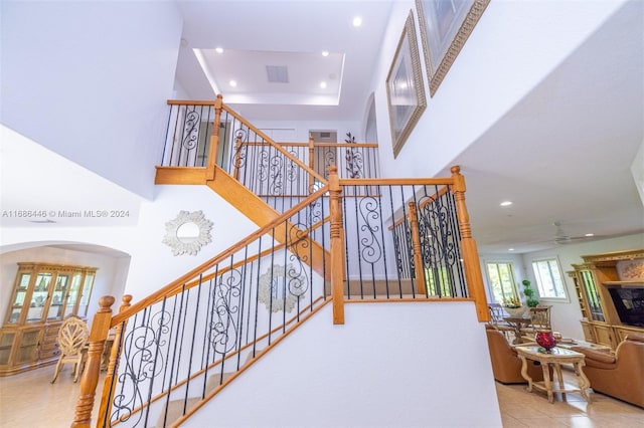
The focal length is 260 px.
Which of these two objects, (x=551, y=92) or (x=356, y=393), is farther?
(x=356, y=393)

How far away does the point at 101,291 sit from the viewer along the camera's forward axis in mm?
7762

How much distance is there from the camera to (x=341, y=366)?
203 centimetres

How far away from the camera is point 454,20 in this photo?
7.39 feet

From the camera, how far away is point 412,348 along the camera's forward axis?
2070mm

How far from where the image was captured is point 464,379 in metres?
2.02

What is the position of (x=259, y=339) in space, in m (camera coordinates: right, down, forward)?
(-0.74, 1.46, 3.06)

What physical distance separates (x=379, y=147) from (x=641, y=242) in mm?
6570

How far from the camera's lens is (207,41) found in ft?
15.8

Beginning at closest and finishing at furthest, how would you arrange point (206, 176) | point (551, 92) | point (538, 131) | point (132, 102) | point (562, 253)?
point (551, 92)
point (538, 131)
point (132, 102)
point (206, 176)
point (562, 253)

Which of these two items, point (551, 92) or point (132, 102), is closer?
point (551, 92)

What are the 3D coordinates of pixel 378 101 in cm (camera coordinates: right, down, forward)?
(109, -215, 501)

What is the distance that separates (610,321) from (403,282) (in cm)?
671

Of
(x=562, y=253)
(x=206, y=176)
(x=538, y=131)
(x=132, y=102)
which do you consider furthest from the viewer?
(x=562, y=253)

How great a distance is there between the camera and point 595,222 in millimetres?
4598

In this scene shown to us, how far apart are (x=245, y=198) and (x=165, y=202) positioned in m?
1.02

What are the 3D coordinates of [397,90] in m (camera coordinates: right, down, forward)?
(1.11, -1.80, 3.82)

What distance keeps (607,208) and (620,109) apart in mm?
3104

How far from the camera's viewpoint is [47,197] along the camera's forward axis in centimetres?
294

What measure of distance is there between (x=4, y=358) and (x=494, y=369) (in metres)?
9.50

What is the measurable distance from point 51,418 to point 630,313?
35.1ft

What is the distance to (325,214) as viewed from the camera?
4930 mm

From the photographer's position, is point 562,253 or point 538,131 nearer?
point 538,131
